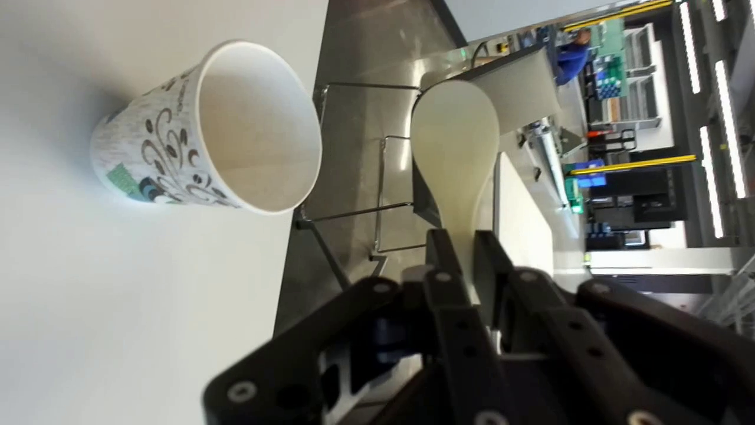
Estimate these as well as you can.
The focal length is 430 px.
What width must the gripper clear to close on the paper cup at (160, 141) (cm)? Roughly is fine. 8 cm
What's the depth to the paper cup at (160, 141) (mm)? 208 mm
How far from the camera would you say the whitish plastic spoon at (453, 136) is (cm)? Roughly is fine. 18 cm
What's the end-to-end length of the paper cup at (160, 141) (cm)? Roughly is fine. 11 cm
